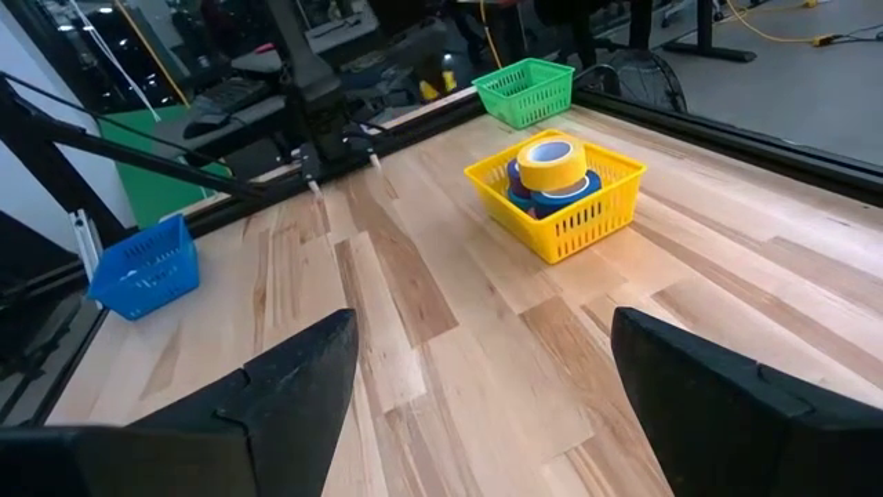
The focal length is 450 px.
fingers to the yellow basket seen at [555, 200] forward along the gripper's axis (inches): 11
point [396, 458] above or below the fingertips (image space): below
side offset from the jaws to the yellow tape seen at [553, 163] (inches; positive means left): -3
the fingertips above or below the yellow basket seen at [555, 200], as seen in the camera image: below
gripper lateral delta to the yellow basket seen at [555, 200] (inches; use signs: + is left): -3
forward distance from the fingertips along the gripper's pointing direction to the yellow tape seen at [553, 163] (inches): 11
